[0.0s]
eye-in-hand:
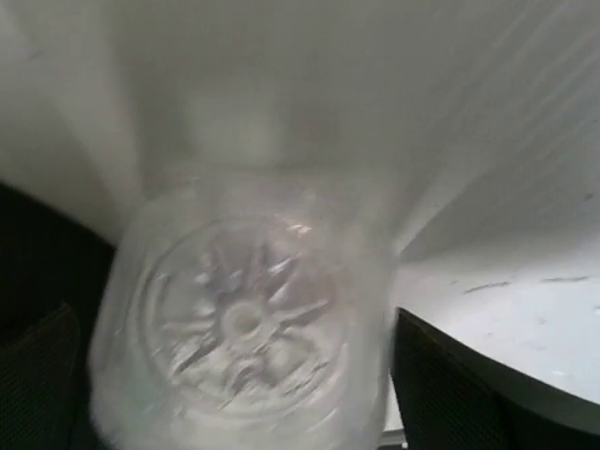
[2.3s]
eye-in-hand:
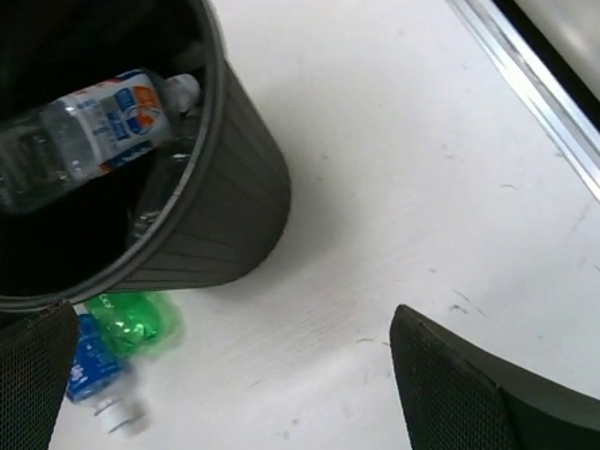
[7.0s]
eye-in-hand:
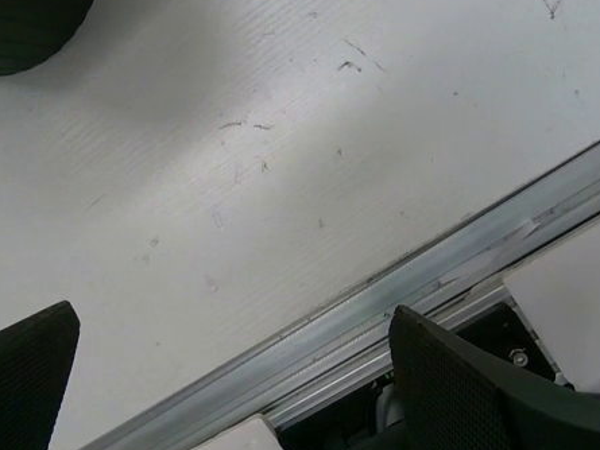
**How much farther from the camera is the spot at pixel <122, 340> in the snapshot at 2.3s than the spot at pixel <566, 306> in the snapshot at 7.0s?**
13.5 cm.

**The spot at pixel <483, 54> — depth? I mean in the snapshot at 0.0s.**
8.2 cm.

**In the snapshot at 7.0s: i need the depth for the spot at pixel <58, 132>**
37.1 cm.

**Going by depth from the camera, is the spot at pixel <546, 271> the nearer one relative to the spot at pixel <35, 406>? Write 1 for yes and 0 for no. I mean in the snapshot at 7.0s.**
0

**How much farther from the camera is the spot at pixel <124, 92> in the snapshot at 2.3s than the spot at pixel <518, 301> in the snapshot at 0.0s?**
22.5 cm.

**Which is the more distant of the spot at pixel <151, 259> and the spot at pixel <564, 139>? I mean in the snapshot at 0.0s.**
The spot at pixel <151, 259>.

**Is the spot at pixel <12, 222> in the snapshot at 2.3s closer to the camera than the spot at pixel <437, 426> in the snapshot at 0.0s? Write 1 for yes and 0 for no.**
0

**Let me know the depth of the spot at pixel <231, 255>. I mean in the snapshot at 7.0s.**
38.1 cm.

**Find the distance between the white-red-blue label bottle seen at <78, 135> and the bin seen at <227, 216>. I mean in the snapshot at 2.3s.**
12.9 cm.

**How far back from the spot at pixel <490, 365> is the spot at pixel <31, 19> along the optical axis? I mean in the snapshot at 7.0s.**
19.5 cm.

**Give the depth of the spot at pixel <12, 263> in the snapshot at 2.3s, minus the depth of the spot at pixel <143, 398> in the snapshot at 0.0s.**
23.1 cm.

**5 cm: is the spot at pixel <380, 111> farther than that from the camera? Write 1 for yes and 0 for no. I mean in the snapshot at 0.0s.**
1

